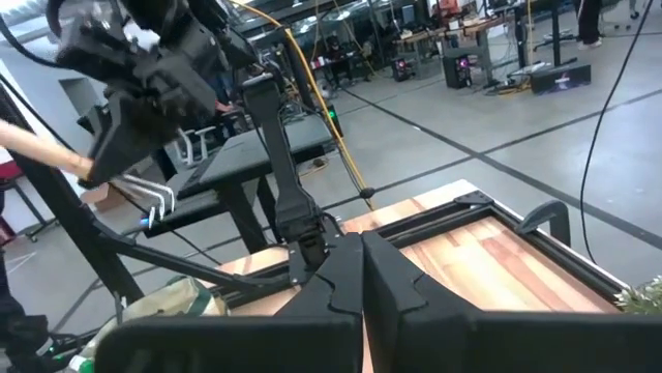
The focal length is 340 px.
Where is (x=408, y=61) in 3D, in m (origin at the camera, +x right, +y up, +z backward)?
(1.514, 2.395, -6.290)

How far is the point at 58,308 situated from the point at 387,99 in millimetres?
4987

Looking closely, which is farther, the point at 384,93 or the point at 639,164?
the point at 384,93

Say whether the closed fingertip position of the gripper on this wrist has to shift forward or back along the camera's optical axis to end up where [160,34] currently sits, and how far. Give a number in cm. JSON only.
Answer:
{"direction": "forward", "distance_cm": 23.0}

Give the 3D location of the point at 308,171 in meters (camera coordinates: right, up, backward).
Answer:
(-0.212, 0.195, -3.759)

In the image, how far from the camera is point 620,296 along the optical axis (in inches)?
11.44

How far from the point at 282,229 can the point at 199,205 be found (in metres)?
0.60

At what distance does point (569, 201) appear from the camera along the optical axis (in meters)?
1.98

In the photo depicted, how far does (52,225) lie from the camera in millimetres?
4759

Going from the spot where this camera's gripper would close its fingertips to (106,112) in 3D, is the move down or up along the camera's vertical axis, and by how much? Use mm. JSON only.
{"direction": "up", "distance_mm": 91}

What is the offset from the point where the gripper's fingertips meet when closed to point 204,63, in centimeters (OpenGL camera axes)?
(-14.8, 15.7, -26.1)

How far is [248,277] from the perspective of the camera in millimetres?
715

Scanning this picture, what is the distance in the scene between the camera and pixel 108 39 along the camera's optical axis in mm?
291

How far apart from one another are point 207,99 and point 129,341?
0.29 metres

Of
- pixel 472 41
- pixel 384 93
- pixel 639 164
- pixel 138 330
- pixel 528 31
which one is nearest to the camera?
pixel 138 330

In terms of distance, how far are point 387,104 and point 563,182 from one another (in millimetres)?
3578

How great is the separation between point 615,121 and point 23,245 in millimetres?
6961

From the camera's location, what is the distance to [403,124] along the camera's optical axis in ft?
14.01

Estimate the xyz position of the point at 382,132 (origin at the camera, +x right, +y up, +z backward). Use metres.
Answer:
(0.696, 0.725, -4.283)

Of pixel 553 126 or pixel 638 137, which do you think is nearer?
pixel 638 137

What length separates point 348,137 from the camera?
4.56 metres

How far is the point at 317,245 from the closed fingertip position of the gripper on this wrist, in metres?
0.55

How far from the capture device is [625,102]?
2.89 meters

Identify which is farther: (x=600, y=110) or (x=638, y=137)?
(x=600, y=110)

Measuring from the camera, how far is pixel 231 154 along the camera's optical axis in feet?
4.19

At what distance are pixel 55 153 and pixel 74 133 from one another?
564.9 cm

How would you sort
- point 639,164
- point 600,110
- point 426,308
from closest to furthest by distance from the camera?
1. point 426,308
2. point 639,164
3. point 600,110
